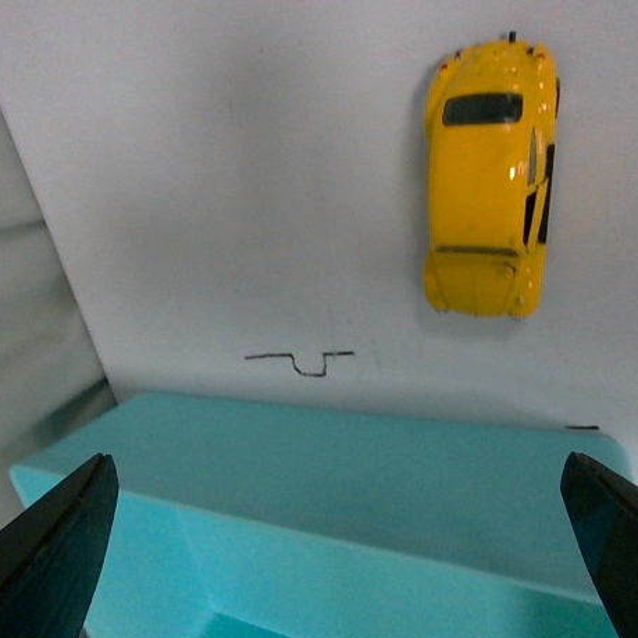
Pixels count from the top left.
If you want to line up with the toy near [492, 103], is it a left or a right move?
right

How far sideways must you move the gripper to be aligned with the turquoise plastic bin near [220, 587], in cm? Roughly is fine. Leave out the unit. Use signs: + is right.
-6

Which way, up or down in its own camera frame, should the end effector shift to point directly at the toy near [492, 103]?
up

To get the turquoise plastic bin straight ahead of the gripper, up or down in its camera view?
down

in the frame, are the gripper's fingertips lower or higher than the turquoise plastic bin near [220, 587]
higher

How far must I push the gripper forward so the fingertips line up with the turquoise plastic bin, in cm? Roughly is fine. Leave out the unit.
22

